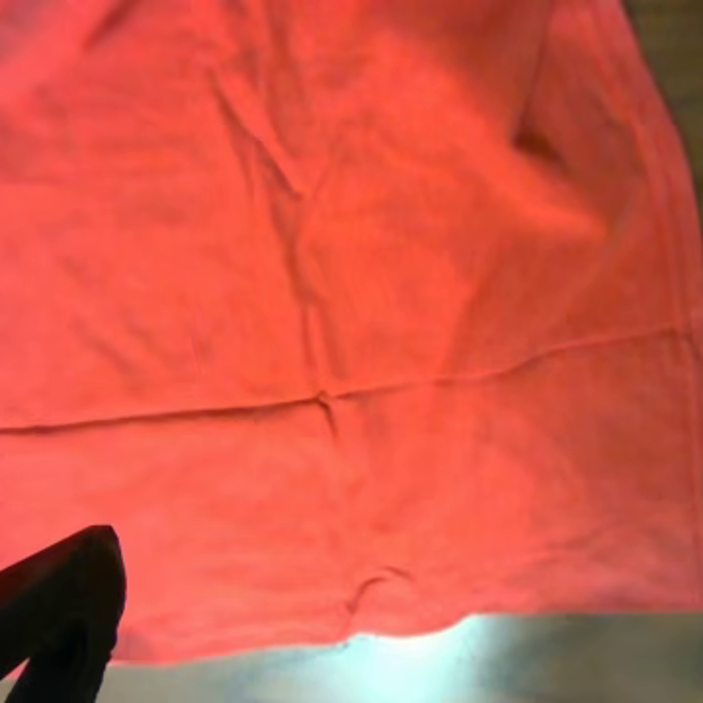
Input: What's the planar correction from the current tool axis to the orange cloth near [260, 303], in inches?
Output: You'd move 2.9in left and 0.8in down.
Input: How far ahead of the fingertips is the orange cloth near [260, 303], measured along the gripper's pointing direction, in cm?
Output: 17.2cm along the approach axis.
